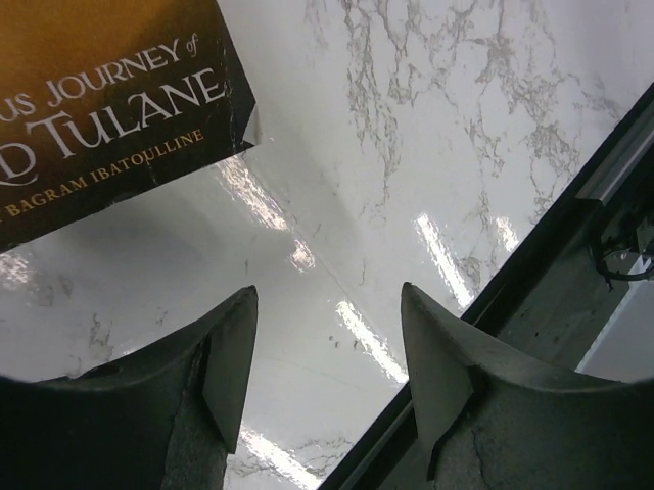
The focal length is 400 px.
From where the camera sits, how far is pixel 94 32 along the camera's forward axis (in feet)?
0.33

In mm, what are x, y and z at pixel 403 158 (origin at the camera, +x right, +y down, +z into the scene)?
(34, -43, 197)

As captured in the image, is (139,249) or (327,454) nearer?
(139,249)

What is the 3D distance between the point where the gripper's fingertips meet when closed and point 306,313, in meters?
0.04

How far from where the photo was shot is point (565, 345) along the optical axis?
0.32 meters

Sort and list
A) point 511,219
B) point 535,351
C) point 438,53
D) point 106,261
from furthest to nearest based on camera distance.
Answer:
point 535,351
point 511,219
point 438,53
point 106,261

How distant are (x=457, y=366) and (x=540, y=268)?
0.24 meters

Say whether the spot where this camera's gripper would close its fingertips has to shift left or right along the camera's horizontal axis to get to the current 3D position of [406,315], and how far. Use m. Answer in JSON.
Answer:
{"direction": "right", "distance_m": 0.027}

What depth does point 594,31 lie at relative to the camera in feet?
0.85

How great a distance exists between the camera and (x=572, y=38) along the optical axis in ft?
0.82

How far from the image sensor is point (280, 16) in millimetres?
151

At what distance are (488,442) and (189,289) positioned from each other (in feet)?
0.40

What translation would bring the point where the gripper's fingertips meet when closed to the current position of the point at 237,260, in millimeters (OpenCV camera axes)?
(-37, -13, 13)

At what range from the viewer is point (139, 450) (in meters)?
0.06

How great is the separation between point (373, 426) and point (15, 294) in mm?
182

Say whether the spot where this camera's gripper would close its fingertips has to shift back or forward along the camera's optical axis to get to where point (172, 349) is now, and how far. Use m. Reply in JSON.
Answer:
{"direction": "back", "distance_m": 0.062}

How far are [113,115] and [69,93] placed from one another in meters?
0.01

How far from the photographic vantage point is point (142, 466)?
65 millimetres

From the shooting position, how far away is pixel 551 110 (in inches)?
9.98

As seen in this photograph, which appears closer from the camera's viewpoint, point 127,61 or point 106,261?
point 127,61

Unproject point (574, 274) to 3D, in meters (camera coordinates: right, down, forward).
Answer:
(0.185, 0.021, 0.305)

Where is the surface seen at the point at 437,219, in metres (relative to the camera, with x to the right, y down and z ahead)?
(0.057, -0.015, 0.219)

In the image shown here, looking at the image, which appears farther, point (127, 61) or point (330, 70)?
point (330, 70)

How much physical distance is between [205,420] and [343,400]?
131mm

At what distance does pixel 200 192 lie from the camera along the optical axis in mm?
149

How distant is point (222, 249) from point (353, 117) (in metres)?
0.08

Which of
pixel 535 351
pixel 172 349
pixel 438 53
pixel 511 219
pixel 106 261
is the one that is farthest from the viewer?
pixel 535 351
